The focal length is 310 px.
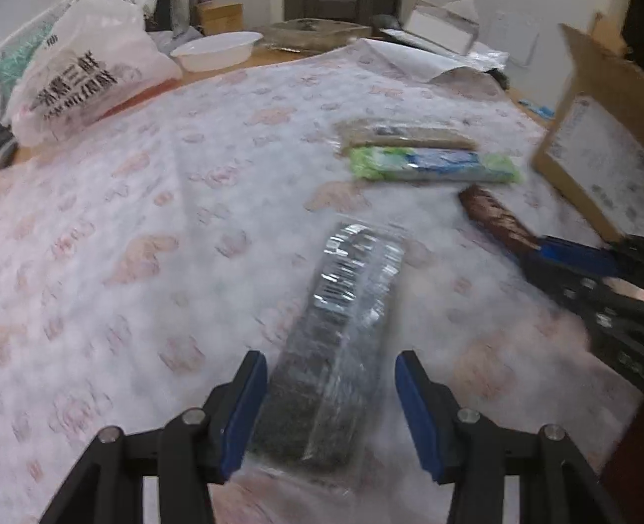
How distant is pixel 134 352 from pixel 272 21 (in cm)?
182.9

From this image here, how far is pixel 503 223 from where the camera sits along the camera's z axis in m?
0.165

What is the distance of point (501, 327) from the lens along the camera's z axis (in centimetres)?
14.0

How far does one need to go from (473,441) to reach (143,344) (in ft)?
0.470

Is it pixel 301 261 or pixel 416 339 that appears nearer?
pixel 416 339

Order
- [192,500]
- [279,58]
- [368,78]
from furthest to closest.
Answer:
[279,58] → [368,78] → [192,500]

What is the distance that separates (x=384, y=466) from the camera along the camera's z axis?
0.101m

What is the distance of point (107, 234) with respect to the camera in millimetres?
170

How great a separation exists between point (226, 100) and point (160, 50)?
1.083m

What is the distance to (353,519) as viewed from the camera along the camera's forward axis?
0.087m

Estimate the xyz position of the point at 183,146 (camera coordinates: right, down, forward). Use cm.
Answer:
(-11.9, -10.0, 22.9)

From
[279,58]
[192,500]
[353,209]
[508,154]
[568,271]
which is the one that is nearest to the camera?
[192,500]

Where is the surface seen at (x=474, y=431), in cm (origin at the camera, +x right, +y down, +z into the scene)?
(4.0, 4.4, 6.4)

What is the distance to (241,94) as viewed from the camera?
29.3cm

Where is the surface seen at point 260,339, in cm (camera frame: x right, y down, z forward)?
(-2.8, 3.5, 13.4)

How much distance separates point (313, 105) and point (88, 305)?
259 mm

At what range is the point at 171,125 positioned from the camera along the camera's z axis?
255 millimetres

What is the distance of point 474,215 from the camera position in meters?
0.176

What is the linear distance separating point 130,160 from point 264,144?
0.410ft

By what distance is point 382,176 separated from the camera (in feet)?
0.660

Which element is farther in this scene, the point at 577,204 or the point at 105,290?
the point at 577,204

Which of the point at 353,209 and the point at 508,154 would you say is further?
the point at 508,154

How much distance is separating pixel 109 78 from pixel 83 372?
320mm
